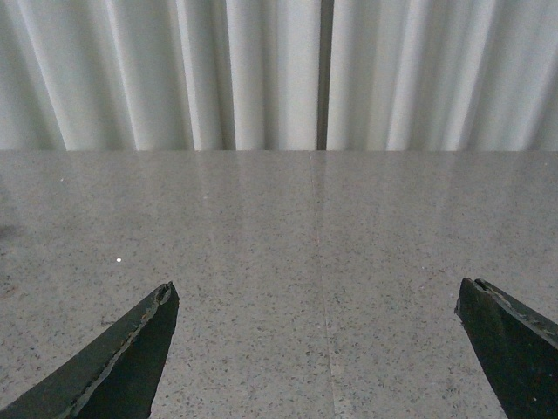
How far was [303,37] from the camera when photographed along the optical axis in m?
0.575

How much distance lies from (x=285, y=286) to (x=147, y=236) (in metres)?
0.184

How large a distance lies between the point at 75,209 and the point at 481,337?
508 millimetres

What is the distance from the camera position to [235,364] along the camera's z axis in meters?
0.262

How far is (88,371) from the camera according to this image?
0.214 ft

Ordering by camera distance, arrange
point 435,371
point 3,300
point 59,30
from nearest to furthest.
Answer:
point 435,371
point 3,300
point 59,30

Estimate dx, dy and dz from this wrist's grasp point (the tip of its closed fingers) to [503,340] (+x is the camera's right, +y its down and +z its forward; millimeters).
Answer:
(46, 8, -18)

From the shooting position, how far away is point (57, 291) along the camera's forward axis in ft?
1.083

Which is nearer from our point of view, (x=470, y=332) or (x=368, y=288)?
(x=470, y=332)

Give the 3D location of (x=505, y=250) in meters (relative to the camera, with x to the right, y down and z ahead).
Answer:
(0.253, 0.041, 0.385)

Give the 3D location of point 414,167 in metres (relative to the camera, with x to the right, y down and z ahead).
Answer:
(0.230, -0.079, 0.589)

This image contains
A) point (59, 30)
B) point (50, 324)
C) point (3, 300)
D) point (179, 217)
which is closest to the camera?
point (50, 324)

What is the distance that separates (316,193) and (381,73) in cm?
28.4

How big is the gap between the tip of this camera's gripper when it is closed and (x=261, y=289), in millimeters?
238

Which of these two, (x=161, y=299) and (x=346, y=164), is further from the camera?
(x=346, y=164)

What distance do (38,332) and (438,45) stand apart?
0.697 m

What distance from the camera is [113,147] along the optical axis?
0.722m

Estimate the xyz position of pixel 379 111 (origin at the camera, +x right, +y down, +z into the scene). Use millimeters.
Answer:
(191, -195, 659)

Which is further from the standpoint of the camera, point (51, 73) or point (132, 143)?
point (132, 143)

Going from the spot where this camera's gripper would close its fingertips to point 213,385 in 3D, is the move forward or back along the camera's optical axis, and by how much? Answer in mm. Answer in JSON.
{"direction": "forward", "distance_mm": 147}

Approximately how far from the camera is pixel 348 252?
383 mm

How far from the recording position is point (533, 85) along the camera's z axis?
2.027 ft

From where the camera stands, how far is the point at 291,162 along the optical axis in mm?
609

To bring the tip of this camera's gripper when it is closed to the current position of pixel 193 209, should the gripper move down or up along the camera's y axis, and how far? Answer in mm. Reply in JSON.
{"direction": "up", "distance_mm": 29}

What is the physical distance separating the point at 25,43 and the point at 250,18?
40.7 centimetres

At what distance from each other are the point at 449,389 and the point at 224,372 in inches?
6.36

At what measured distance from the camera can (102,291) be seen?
12.98 inches
